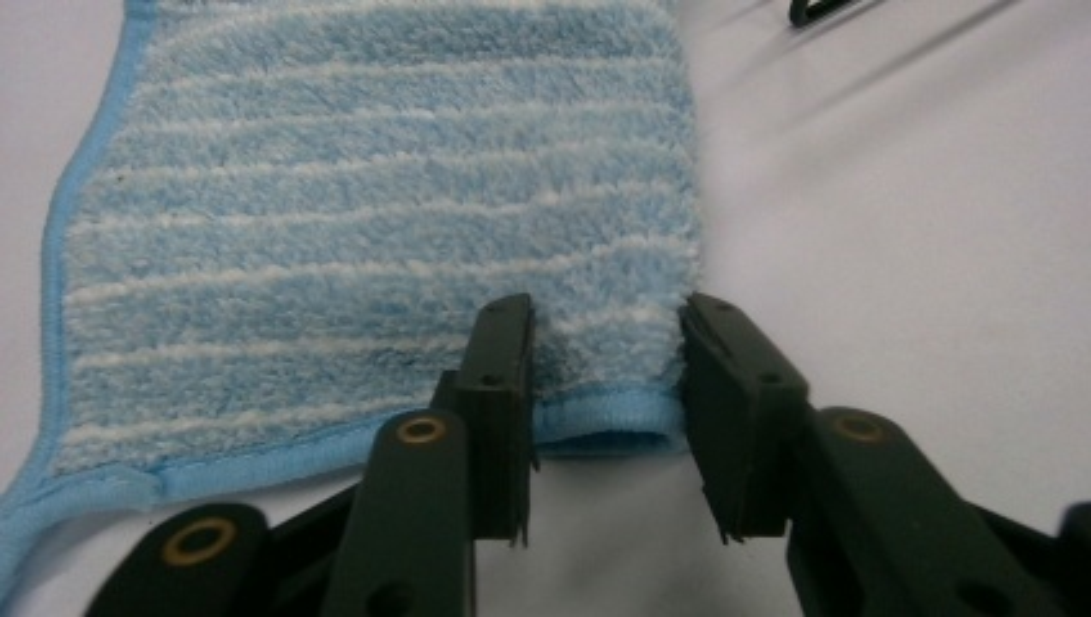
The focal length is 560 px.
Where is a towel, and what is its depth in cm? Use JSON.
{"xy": [374, 219], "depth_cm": 10.5}
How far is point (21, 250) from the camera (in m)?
0.148
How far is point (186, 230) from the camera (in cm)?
12.2
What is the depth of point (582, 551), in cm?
10.6
